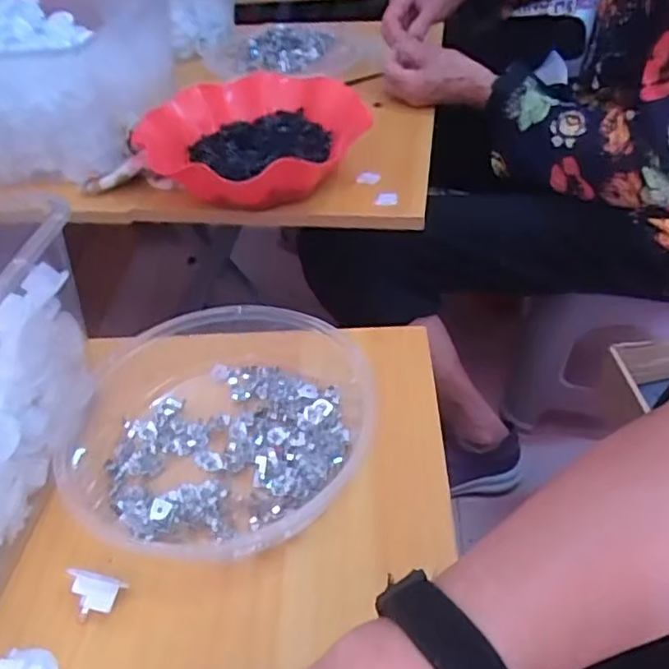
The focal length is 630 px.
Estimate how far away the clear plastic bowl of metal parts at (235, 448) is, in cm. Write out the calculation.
Edge pixels: (59, 454), (365, 452)
Actual size ≈ 19.7 cm
Size in the image = √((365 - 59)² + (454 - 452)²) = 306 px
Depth = focal length · actual size / size in the image = 630 · 19.7 / 306 = 40.6 cm
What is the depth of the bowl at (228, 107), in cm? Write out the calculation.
Edge pixels: (135, 126), (372, 124)
Actual size ≈ 24.3 cm
Size in the image = √((372 - 135)² + (126 - 124)²) = 237 px
Depth = focal length · actual size / size in the image = 630 · 24.3 / 237 = 64.6 cm
